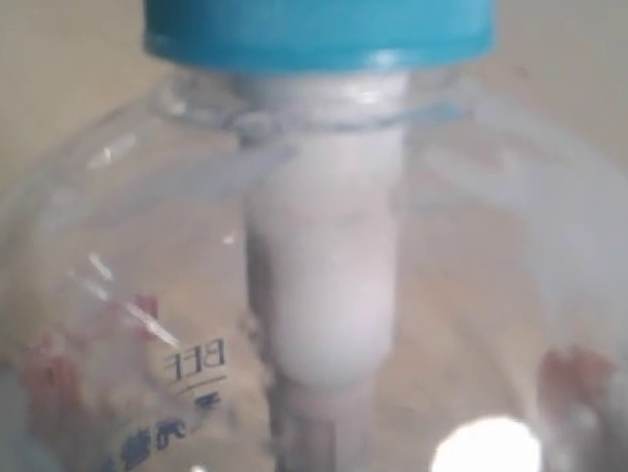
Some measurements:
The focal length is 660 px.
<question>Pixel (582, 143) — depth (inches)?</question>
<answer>Approx. 15.7 inches</answer>
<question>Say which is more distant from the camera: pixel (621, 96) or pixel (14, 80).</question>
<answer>Pixel (14, 80)</answer>
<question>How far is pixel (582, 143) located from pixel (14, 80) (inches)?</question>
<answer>Approx. 15.6 inches</answer>
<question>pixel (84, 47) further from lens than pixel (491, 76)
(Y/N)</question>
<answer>Y</answer>
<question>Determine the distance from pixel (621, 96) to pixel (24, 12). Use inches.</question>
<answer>Approx. 19.6 inches</answer>
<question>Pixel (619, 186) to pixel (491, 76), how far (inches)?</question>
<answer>Approx. 4.2 inches</answer>
